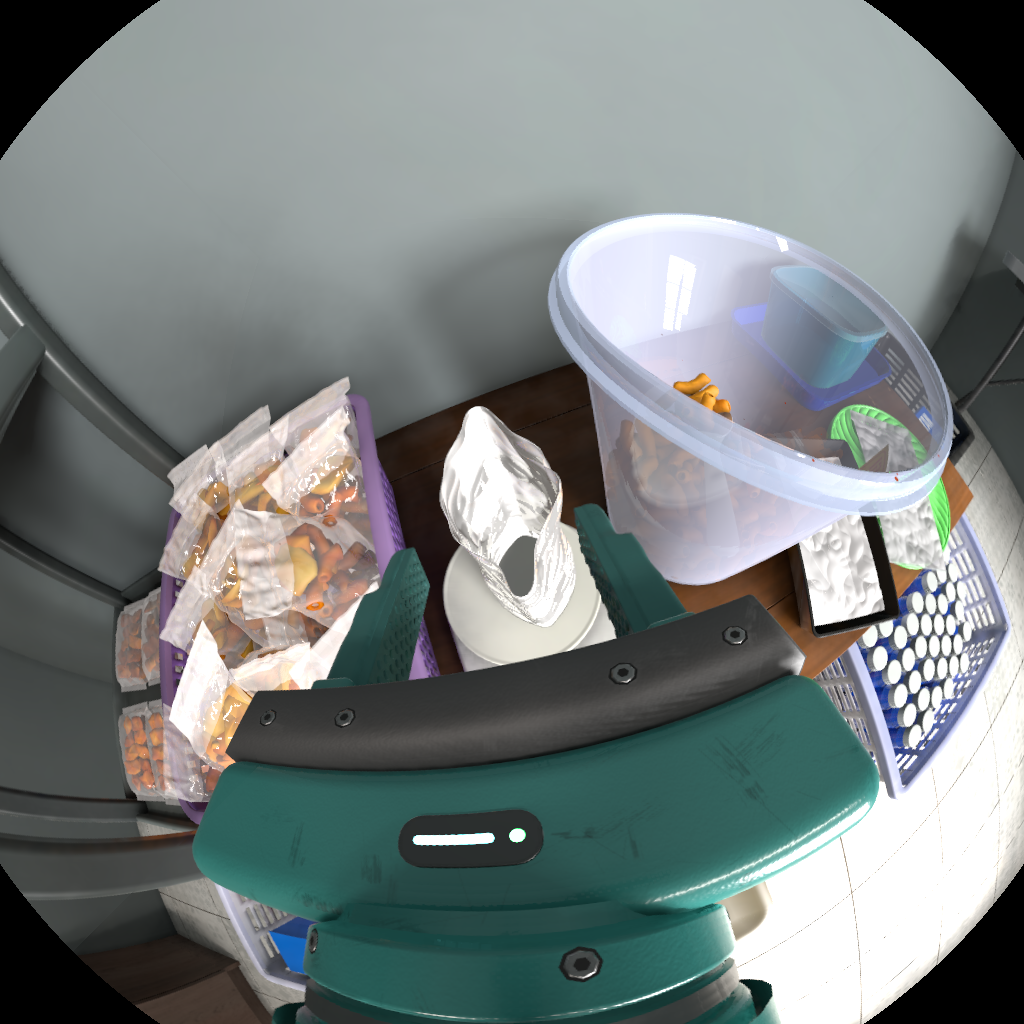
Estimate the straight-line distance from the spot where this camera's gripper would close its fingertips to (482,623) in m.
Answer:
0.143

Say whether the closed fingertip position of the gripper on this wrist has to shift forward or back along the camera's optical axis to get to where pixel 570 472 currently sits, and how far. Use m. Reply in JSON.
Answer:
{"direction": "forward", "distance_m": 0.213}

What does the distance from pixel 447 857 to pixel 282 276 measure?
14.34 inches

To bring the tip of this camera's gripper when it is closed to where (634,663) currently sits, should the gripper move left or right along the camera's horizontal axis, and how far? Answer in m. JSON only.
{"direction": "right", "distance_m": 0.026}

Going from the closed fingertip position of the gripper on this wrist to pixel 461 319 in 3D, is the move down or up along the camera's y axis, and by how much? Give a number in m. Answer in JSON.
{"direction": "up", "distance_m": 0.209}

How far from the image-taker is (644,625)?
0.263ft

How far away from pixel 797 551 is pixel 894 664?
0.345 metres

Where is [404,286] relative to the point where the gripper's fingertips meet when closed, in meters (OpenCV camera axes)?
(-0.092, -0.220, 0.137)

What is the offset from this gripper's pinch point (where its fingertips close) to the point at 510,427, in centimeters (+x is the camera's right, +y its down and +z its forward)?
(0.4, -10.7, 25.1)

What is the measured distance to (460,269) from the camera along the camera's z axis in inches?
11.54

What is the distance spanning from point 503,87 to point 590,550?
339 millimetres

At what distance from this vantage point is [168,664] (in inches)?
8.69

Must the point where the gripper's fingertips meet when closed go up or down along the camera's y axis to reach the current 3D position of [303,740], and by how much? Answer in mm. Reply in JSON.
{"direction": "down", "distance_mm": 27}

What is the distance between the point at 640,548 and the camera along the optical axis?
0.354ft

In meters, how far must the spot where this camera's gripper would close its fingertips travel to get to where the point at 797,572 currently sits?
0.280

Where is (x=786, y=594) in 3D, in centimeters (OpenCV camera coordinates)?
(25.0, 7.5, 27.2)

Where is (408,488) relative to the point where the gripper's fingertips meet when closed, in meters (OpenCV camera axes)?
(-0.105, -0.040, 0.236)

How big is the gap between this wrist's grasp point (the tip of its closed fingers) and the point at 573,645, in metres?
0.142

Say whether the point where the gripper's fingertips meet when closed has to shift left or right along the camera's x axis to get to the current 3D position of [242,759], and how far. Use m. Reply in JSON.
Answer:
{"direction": "left", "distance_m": 0.049}

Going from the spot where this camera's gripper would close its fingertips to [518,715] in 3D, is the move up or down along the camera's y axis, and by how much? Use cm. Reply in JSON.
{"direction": "down", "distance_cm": 1.7}
